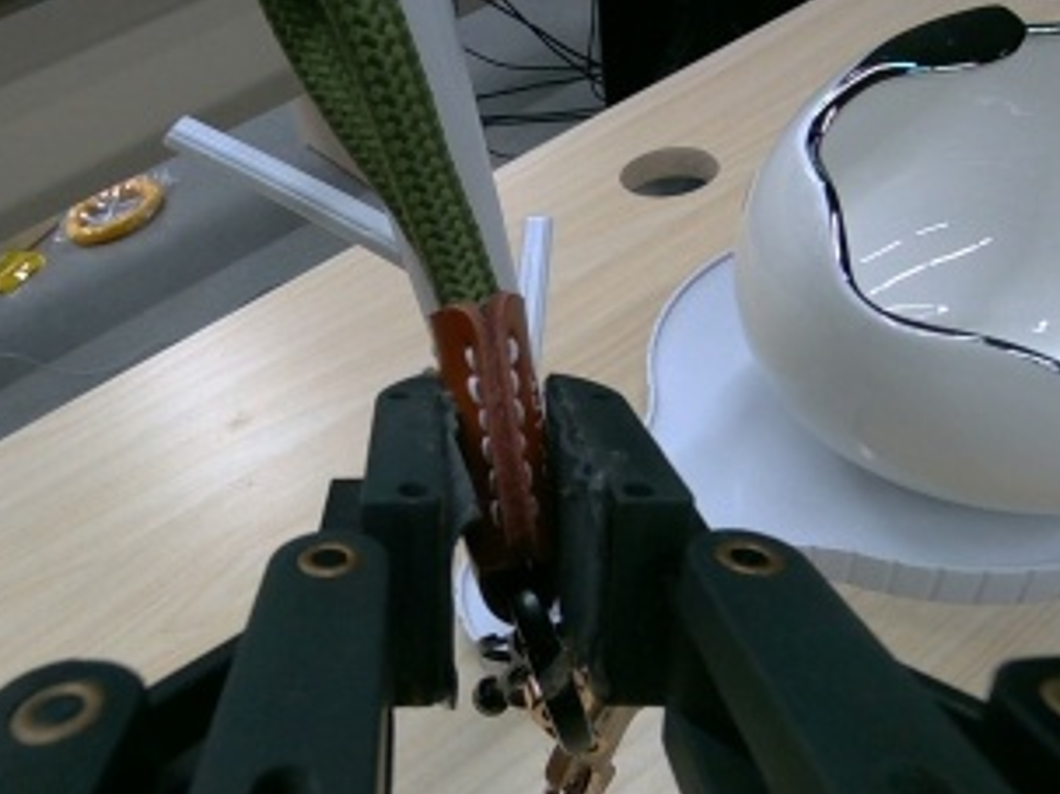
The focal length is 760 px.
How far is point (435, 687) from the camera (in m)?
0.08
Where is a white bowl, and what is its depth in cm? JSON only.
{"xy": [960, 243], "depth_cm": 24.0}
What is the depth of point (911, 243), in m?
0.24
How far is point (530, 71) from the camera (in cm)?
198.7
